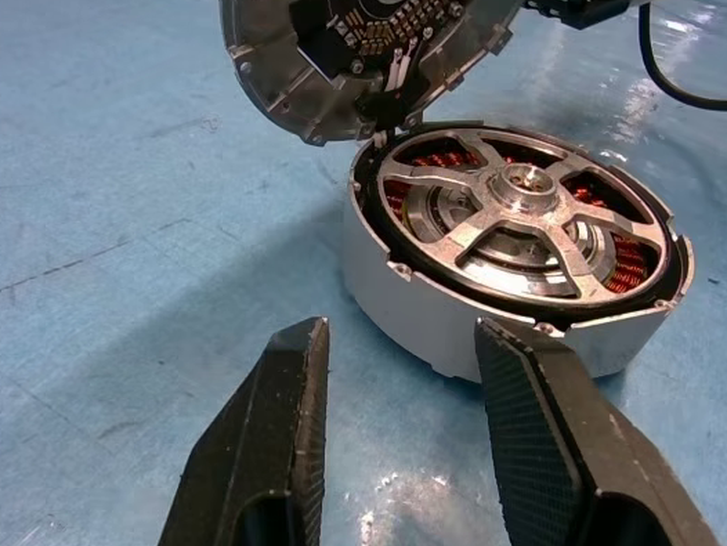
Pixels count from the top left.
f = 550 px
Question: camera distance: the spot at pixel (671, 281) less than the spot at pixel (112, 217)? Reply YES or NO.
Answer: YES

Question: What is the direct line distance between the spot at pixel (212, 434) and the spot at pixel (68, 499)? Use a full sentence.
Answer: The spot at pixel (212, 434) and the spot at pixel (68, 499) sit about 60 mm from each other.

Question: For the spot at pixel (606, 449) and the spot at pixel (143, 281), which is farther from the camera? Use a full sentence.
Answer: Of the pair the spot at pixel (606, 449) and the spot at pixel (143, 281), the one farther out is the spot at pixel (143, 281).

Question: The spot at pixel (532, 317) is less than 50 mm from camera, true? Reply YES or NO.
Answer: NO

